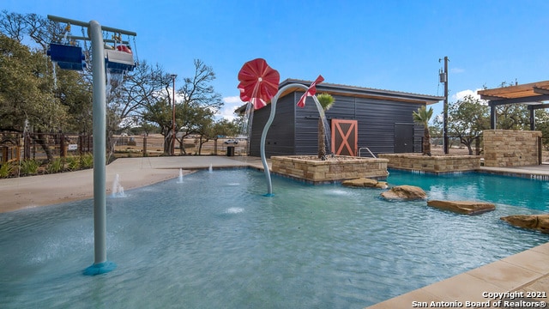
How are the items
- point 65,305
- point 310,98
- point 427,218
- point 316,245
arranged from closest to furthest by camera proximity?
point 65,305 → point 316,245 → point 427,218 → point 310,98

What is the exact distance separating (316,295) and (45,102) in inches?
443

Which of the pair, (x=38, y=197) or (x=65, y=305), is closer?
(x=65, y=305)

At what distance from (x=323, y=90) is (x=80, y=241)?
38.7ft

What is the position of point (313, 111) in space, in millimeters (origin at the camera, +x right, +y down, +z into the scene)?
(2028, -2251, 13672)

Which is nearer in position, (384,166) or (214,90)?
(384,166)

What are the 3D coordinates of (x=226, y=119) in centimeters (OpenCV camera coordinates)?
(-390, -280, 2119)

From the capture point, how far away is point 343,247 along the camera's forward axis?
10.6 ft

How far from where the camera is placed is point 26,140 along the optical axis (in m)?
9.95

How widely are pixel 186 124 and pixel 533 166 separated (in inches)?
819

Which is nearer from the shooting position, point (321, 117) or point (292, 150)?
point (321, 117)

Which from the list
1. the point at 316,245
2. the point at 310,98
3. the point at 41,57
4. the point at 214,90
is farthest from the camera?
the point at 214,90

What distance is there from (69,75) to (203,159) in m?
7.90

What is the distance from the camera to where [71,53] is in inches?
91.6

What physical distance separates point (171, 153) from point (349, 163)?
15.2 meters

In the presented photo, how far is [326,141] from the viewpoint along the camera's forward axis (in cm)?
1368

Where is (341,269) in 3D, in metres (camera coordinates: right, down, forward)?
(0.68, 1.16, 2.66)

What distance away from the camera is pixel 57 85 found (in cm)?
1236

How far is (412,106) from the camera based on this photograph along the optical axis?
1609 cm

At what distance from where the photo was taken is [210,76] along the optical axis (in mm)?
22656

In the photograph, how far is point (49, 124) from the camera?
33.3 feet

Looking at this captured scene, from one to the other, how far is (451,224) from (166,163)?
1265cm

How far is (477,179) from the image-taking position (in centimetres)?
923
